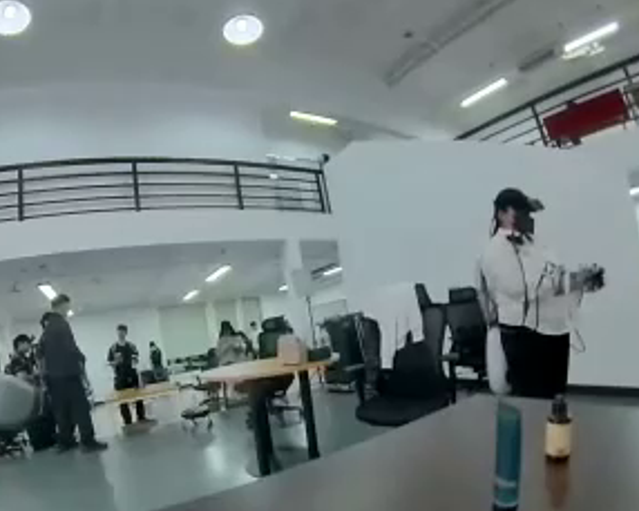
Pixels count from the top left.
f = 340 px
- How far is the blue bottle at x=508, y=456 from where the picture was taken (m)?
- 0.246 metres
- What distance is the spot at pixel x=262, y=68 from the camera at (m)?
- 5.943 metres
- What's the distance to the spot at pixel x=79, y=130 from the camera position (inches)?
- 162.8 inches
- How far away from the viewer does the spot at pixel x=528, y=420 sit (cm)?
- 48.9 centimetres
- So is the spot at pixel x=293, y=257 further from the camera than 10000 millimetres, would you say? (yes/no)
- No
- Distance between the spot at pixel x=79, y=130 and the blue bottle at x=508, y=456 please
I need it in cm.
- 556.2 centimetres
